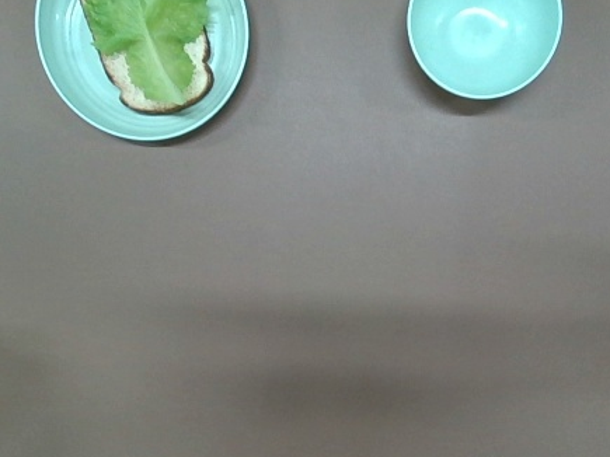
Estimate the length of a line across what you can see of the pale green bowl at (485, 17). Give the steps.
Real size ≈ 13.7 cm
Opposite edges: (407, 18), (563, 18)
Apparent size = 563 - 407 = 156 px
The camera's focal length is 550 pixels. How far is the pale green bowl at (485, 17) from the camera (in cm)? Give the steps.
Depth = focal length · real size / apparent size = 550 · 13.7 / 156 = 48.3 cm
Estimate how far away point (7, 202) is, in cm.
55.4
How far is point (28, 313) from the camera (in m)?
0.57
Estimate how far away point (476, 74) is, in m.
0.52
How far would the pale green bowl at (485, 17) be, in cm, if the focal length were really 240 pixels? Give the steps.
Depth = focal length · real size / apparent size = 240 · 13.7 / 156 = 21.1 cm
